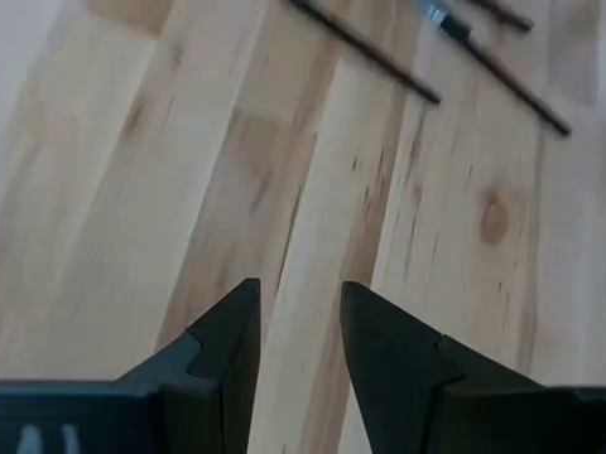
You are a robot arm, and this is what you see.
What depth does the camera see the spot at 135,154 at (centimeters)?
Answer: 17.5 cm
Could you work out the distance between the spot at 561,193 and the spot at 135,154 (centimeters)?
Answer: 24.0 cm
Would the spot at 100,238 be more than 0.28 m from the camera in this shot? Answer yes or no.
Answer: No
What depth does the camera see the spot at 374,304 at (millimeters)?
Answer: 91 mm
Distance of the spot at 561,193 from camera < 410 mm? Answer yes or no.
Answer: Yes
